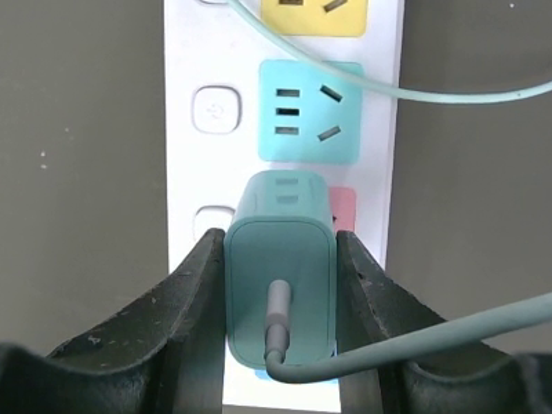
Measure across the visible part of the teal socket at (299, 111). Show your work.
Physical span: about 3.3 cm
Edges: (261, 110), (360, 113)
Span in pixels = sqrt((360 - 261)^2 + (113 - 110)^2) = 99 px
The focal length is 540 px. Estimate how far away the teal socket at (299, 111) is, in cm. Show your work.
Distance from the camera = focal length * physical span / span in pixels = 540 * 3.3 / 99 = 18.0 cm
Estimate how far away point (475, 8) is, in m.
0.198
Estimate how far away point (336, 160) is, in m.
0.182
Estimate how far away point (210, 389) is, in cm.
10.8
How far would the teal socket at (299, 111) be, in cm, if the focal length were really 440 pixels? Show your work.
Distance from the camera = focal length * physical span / span in pixels = 440 * 3.3 / 99 = 14.7 cm
